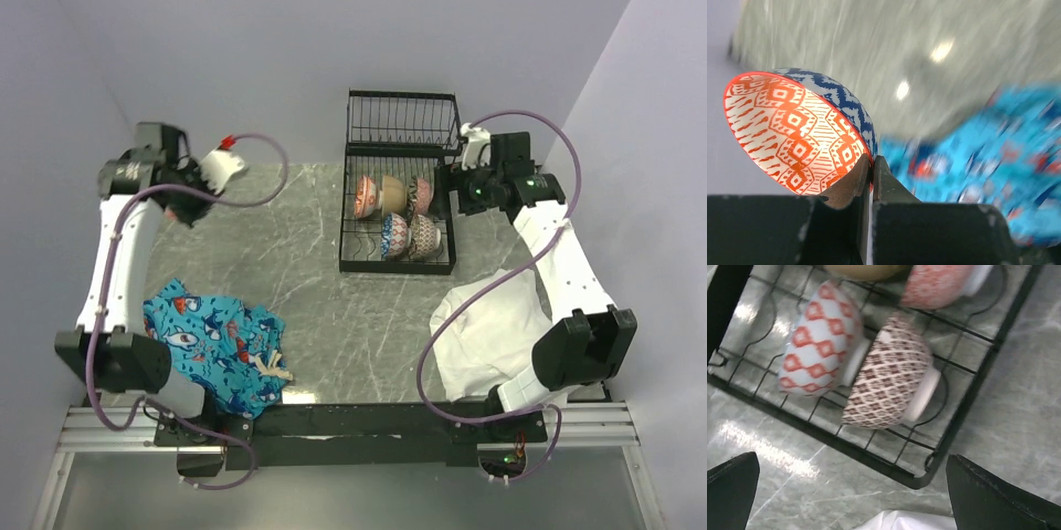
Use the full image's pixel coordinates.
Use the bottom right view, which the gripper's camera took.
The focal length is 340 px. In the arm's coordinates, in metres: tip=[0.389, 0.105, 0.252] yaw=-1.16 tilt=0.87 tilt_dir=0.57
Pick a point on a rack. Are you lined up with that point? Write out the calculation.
Rack: pixel (711, 357)
Where the gripper would land, going straight down: (896, 433)
Error right in the image ≈ -0.231 m
Error up in the image ≈ 0.091 m
Image right, in the arm's axes = (cos(yaw), sin(yaw)) = (cos(-1.16), sin(-1.16)) = (0.399, -0.917)
Image up, in the arm's axes = (-sin(yaw), cos(yaw)) = (0.917, 0.399)
Move = error right × image right + error up × image up = -0.231 × (0.399, -0.917) + 0.091 × (0.917, 0.399) = (-0.009, 0.248) m
Target = tip + move = (0.389, 0.105) + (-0.009, 0.248) = (0.380, 0.353) m
Distance to move = √((-0.009)² + 0.248²) = 0.248 m
Lined up (within 0.02 m)? 0.248 ≥ 0.02, so no
